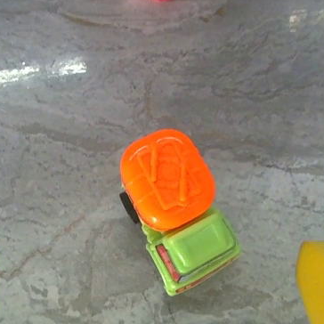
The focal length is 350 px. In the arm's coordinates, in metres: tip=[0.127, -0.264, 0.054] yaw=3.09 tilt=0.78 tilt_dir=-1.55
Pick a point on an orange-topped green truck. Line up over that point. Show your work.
Orange-topped green truck: pixel (177, 207)
Going straight down, the gripper lands at: (147, 261)
Error right in the picture ~ 0.010 m
Error up in the picture ~ 0.016 m
Picture right, in the arm's axes = (cos(yaw), sin(yaw)) = (cos(3.09), sin(3.09)) = (-0.999, 0.052)
Picture up, in the arm's axes = (-sin(yaw), cos(yaw)) = (-0.052, -0.999)
Move = error right * picture right + error up * picture up = 0.010 * (-0.999, 0.052) + 0.016 * (-0.052, -0.999) = (-0.011, -0.015) m
Target = tip + move = (0.127, -0.264) + (-0.011, -0.015) = (0.116, -0.279) m
Distance to move = sqrt((-0.011)**2 + (-0.015)**2) = 0.019 m
Lined up already (within 0.02 m)? 0.019 < 0.02, so yes
